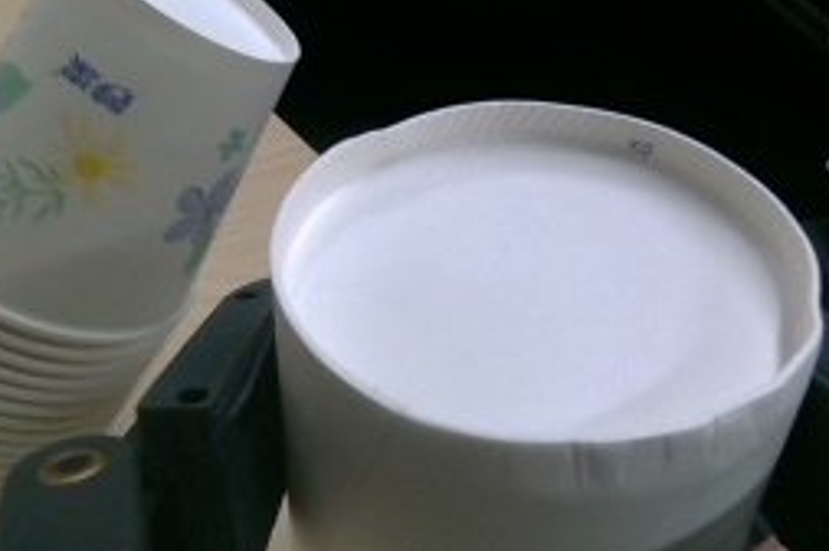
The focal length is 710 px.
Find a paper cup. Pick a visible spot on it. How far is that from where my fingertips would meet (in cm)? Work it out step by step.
Where the fingertips would meet: pixel (500, 326), depth ≈ 11.4 cm
Paper cup: pixel (548, 280), depth ≈ 7.6 cm
Ahead = object depth − fingertip depth = 7.6 − 11.4 = -3.8 cm
Right of the fingertips ≈ 0.2 cm
Down from the fingertips ≈ -0.7 cm
Distance = √(ahead² + right² + down²) = √((-3.8)² + 0.2² + (-0.7)²) = 3.9 cm
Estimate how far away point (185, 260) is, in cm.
17.9
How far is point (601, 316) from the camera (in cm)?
7.2
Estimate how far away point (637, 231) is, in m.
0.08
